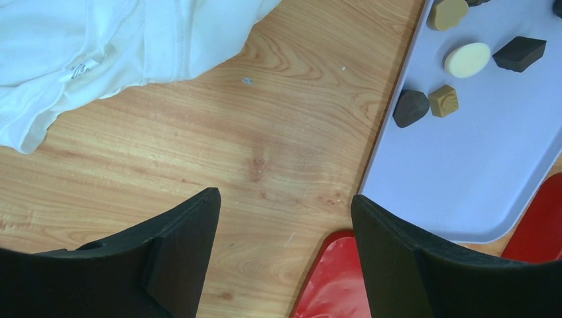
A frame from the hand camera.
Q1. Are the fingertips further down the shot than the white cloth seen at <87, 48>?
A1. Yes

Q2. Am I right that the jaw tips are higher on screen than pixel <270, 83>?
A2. No

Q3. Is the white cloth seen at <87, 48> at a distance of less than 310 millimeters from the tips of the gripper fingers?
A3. Yes

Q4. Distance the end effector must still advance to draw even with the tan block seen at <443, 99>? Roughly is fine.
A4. Roughly 130 millimeters

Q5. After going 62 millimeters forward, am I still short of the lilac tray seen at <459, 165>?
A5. Yes

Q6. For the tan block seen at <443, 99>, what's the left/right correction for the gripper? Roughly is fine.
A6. Right: 141 millimeters

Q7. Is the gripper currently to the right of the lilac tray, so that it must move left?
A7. No

